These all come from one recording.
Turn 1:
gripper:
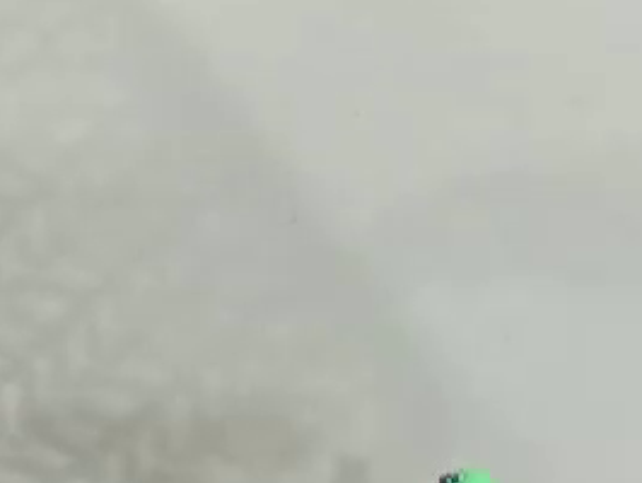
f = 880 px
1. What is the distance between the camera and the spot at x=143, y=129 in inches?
About 10.2 in.
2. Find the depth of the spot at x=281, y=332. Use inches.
About 9.9 in.
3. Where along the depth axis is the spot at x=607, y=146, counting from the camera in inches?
About 10.2 in.
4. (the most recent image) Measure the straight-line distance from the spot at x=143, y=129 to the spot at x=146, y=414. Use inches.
About 3.4 in.
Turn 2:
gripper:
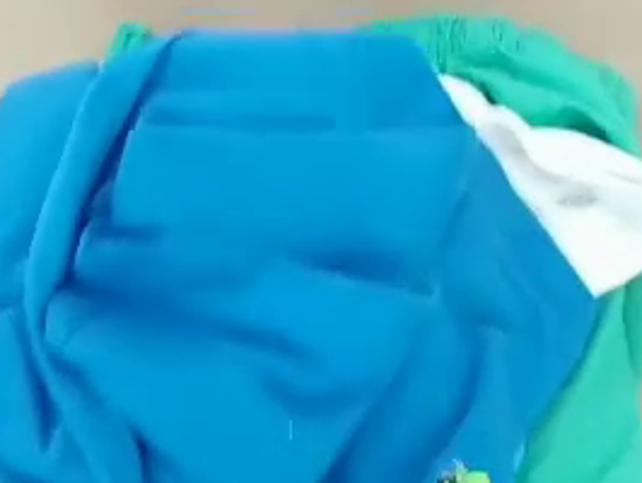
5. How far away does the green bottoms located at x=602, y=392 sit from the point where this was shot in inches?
About 13.1 in.
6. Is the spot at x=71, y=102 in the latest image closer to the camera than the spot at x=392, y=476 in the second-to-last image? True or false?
False.
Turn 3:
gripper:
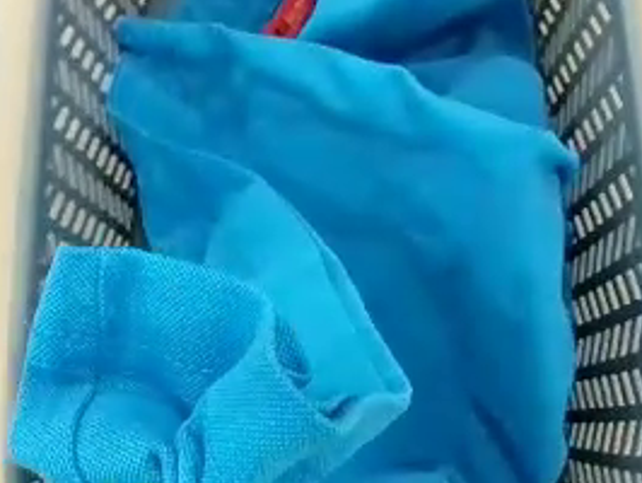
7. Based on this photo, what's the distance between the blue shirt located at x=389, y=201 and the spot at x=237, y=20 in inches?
About 4.8 in.
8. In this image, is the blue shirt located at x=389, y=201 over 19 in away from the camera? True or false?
False.
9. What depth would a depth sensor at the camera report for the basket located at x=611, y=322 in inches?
About 12.6 in.
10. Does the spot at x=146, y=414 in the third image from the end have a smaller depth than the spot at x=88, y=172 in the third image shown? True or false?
True.
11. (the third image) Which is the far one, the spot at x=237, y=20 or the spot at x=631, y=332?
The spot at x=237, y=20.
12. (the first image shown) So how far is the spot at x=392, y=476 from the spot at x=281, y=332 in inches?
About 2.1 in.
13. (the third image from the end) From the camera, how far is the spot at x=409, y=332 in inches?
About 9.9 in.
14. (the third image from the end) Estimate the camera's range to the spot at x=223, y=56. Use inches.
About 10.3 in.
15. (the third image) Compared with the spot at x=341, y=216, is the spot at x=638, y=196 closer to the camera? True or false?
True.
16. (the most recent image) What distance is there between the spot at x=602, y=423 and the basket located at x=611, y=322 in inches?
About 1.6 in.
